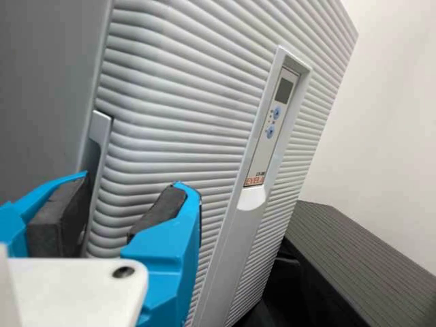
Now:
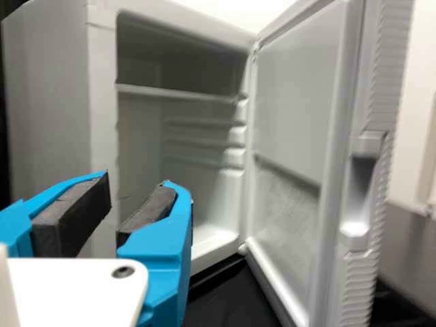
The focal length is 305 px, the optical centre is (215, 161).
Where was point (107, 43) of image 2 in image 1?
out of view
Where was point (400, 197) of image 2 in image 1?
[411, 250]
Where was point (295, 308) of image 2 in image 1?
out of view
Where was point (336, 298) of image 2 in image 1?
out of view
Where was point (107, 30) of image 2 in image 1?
out of view
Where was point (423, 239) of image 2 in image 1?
out of view
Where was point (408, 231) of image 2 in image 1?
out of view
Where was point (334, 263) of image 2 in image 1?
out of view
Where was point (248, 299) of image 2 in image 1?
out of view
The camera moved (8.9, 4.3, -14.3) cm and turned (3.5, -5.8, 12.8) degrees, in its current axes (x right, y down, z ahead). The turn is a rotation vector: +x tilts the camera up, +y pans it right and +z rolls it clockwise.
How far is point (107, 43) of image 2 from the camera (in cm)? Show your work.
Same point in image 1: out of view, so can't triangulate
Depth by eye ≈ 34.4 cm
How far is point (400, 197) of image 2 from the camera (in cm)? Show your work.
Same point in image 1: (411, 250)
Lens distortion: small
Without the rotation = (411, 250) rotated by (-3.5, 5.8, -12.8) degrees = (480, 224)
Shift in x = 480 - 400 = 80 px
Pixels from centre = 480 - 215 = 265 px
Depth = (focal length · move right - pixels from centre · move ahead) / shift = (305 · 8.9 - 265 · (-14.3)) / 80 = (2714.5 - (-3789.5)) / 80 = 6504 / 80 = 81.3 cm
